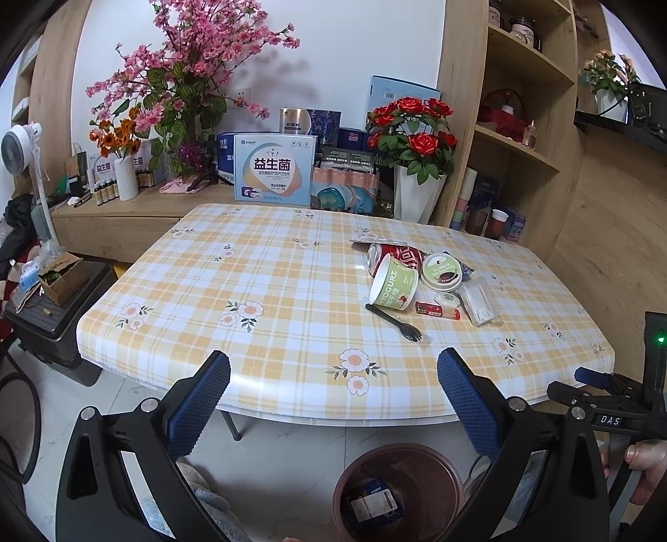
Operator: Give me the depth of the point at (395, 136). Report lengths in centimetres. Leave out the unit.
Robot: 62.2
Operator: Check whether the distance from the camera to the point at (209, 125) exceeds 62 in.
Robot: no
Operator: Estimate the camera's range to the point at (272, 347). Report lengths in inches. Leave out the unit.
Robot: 12.9
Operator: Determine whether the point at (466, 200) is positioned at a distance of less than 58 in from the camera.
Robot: yes
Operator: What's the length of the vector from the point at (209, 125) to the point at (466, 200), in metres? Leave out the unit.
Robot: 1.081
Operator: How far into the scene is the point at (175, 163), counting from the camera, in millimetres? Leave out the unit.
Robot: 851
